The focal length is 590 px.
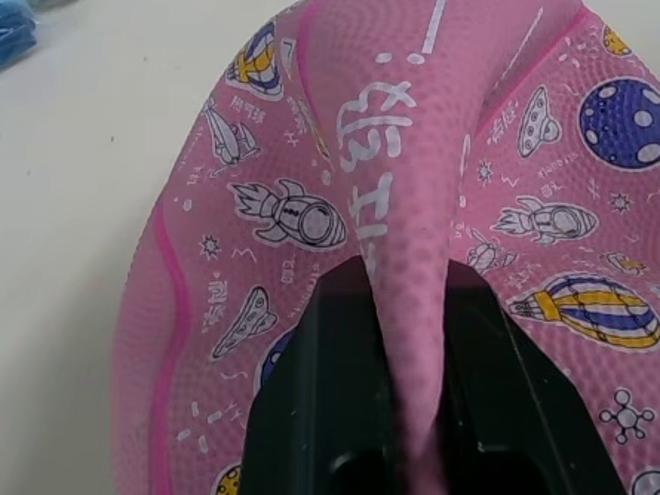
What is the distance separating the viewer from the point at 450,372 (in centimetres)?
6.3

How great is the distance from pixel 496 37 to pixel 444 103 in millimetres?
35

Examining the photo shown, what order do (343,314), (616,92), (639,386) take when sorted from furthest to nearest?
(616,92), (639,386), (343,314)

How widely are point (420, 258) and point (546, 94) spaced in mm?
85

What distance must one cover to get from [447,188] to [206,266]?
0.237 ft

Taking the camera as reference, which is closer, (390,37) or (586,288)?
(390,37)

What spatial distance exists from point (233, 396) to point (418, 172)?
2.29 inches

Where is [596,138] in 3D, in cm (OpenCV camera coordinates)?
(6.1, -2.5, 13.2)

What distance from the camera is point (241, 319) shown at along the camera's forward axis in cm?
11.9

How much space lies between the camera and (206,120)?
135 mm

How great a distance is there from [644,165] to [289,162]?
8.1cm

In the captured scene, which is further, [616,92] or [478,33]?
[616,92]

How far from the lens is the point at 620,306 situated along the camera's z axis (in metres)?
0.102

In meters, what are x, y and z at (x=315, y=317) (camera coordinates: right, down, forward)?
(-0.002, 0.008, 0.068)

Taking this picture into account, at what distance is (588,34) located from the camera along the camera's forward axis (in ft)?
0.429

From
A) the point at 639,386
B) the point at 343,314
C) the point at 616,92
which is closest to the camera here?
the point at 343,314

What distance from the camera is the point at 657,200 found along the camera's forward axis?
0.429 feet

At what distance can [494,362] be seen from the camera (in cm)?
6.4

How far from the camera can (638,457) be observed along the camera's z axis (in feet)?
0.274

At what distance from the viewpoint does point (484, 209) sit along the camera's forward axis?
0.411ft

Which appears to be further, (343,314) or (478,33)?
(478,33)

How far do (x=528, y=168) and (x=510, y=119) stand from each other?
0.012 m

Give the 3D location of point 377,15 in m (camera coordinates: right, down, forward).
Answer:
(0.007, -0.036, 0.088)
